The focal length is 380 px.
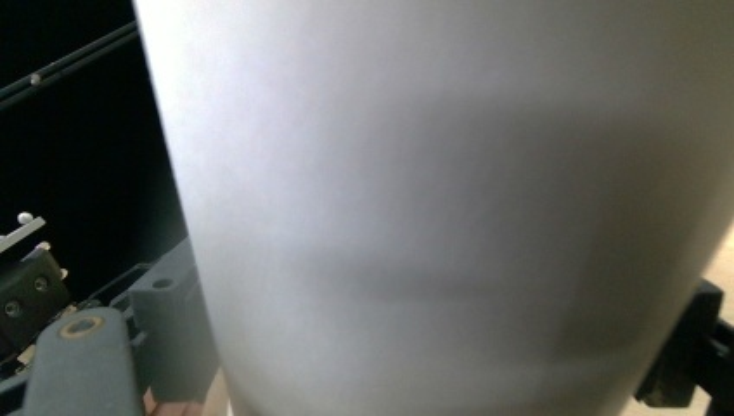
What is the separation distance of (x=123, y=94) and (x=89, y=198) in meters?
0.31

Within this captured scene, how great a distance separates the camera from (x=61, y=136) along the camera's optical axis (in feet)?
3.18

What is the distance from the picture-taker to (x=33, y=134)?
0.93 m

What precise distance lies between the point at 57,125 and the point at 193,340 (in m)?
1.20

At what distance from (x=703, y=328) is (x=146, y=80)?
1.33m

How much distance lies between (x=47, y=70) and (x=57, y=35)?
102 mm

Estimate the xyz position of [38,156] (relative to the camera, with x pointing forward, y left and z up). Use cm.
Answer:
(93.9, 82.3, 12.7)

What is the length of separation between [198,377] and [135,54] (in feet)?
4.26

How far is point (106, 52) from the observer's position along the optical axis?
1038mm

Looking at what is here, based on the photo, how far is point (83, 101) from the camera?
3.283 ft

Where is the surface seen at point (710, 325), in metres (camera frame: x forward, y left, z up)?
(0.065, -0.060, -0.020)

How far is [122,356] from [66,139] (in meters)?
1.20

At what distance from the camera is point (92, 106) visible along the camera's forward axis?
1.02m

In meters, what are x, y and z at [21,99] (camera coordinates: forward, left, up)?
(0.911, 0.839, 0.262)

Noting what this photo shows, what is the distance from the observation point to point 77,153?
99.5cm

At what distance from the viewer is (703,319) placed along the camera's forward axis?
65 mm

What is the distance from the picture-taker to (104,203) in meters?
1.04

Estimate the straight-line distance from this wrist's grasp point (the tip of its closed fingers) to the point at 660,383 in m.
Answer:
0.07

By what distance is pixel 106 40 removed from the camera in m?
1.04
